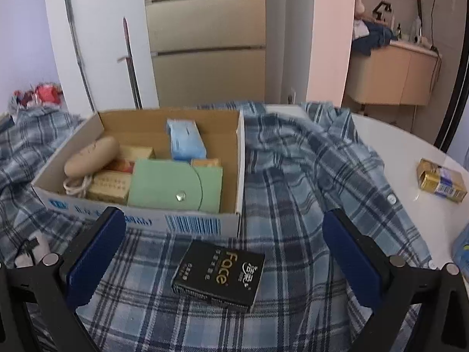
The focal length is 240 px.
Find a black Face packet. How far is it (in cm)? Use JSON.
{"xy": [218, 273], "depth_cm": 15.8}
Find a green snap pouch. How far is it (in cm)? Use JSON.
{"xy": [177, 186], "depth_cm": 23.0}
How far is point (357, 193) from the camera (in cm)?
20.3
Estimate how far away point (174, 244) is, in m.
0.204
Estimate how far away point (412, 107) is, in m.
1.517
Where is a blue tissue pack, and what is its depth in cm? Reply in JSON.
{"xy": [184, 140], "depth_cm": 28.7}
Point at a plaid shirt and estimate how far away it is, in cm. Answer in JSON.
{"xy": [299, 192], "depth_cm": 25.1}
